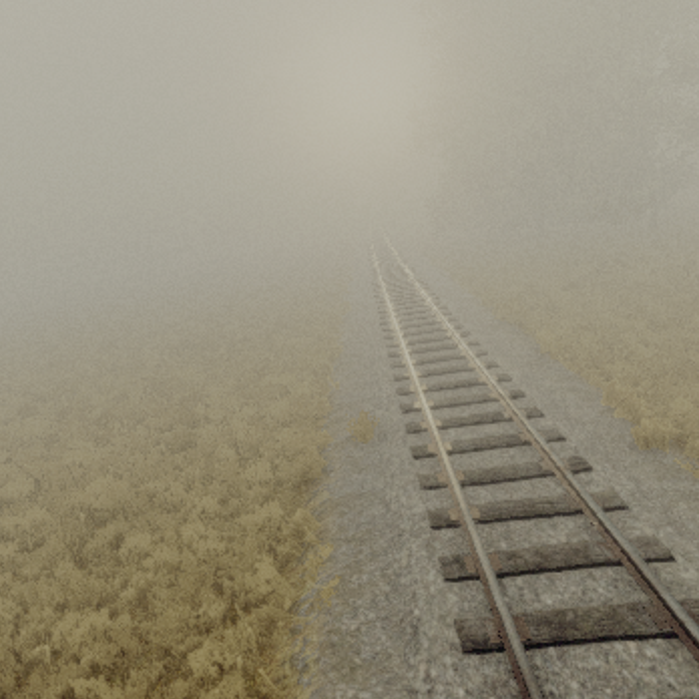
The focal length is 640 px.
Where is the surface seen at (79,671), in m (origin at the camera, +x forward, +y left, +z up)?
(7.34, 3.23, -3.84)

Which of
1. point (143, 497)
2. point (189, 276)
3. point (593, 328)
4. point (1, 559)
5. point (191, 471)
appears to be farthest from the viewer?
point (189, 276)

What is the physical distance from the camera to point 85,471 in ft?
45.0

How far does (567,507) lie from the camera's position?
8883 millimetres

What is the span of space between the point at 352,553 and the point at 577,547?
2.79 meters

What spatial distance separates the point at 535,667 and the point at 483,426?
20.7 feet

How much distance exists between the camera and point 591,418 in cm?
1235

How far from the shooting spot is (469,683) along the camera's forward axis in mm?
6058

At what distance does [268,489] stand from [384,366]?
676cm

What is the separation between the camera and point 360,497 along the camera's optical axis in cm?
1041

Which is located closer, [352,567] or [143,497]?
[352,567]

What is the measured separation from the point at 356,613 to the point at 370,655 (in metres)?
0.75

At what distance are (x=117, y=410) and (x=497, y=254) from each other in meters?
28.5

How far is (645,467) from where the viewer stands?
10.2 meters

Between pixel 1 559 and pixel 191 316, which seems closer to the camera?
pixel 1 559

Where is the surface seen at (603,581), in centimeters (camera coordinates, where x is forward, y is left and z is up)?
(734, -270, -251)

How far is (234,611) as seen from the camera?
8.69 meters

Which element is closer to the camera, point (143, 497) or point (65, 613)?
point (65, 613)

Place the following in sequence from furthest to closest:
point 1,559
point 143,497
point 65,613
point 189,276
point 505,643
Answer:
point 189,276
point 143,497
point 1,559
point 65,613
point 505,643
